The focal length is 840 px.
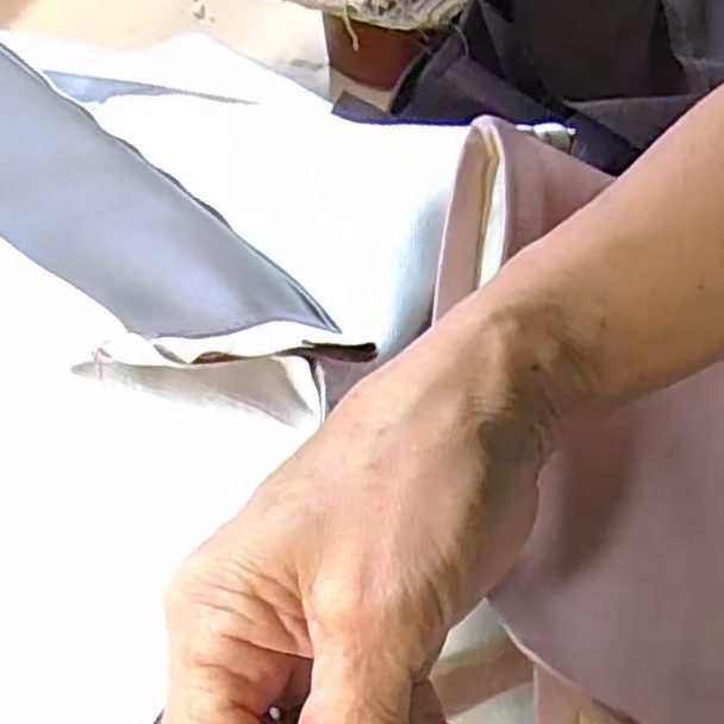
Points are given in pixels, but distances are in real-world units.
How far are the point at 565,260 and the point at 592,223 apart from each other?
1.5cm

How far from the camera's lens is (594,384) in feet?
0.606

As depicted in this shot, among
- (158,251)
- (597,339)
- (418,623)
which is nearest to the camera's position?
(418,623)

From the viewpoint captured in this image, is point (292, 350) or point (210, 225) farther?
point (210, 225)

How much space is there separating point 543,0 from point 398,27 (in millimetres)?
70

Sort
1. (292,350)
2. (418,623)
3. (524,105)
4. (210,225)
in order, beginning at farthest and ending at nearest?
1. (524,105)
2. (210,225)
3. (292,350)
4. (418,623)

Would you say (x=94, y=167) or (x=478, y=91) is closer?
(x=94, y=167)

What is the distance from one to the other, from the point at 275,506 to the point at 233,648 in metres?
0.027

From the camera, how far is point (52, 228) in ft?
0.822

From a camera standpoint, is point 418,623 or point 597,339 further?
point 597,339

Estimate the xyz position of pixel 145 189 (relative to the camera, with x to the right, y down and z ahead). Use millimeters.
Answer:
(-70, -56, 286)

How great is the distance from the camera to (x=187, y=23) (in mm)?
565

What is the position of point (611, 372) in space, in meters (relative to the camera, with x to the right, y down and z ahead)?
(0.057, 0.002, 0.187)

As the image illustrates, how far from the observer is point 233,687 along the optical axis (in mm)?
153

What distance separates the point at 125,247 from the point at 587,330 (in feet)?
0.448

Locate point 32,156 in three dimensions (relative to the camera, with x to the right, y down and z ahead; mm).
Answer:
(-104, -65, 283)

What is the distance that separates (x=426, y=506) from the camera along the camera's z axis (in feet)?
0.491

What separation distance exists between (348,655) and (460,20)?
1.142 ft

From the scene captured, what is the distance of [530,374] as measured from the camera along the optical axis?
17.2 centimetres

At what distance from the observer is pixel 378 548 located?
14.6 cm

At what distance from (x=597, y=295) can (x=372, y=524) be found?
0.075m

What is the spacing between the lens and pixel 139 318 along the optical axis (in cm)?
21.4

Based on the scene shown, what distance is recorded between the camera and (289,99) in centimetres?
46.9
